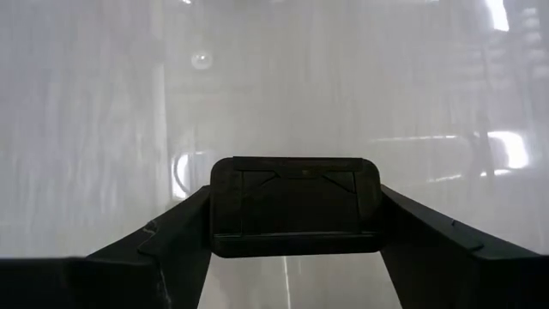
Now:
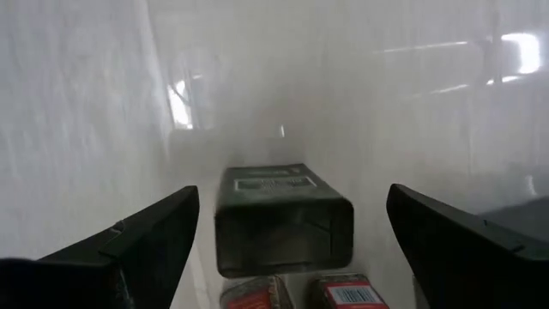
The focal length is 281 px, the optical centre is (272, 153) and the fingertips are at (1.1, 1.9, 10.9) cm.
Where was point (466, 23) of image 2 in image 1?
[456, 119]
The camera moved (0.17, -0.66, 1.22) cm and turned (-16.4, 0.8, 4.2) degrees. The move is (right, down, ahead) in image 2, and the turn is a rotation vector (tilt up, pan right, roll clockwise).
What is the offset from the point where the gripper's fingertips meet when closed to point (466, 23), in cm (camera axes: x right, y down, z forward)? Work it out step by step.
Match in image 1: (456, 119)
Lens distortion: small
With the camera's turn undone = (456, 119) rotated by (16.4, -0.8, -4.2) degrees = (460, 18)
Shift in x = 460 − 466 = -6 px, too small to triangulate
Depth ≈ 20.0 cm
Right of the camera ≈ 14.1 cm
Down from the camera ≈ -9.4 cm
Offset = (right, down, depth) − fingertips = (14.1, -9.4, 20.0) − (1.1, 1.9, 10.9) = (13.0, -11.3, 9.1) cm
Between the fingers? no
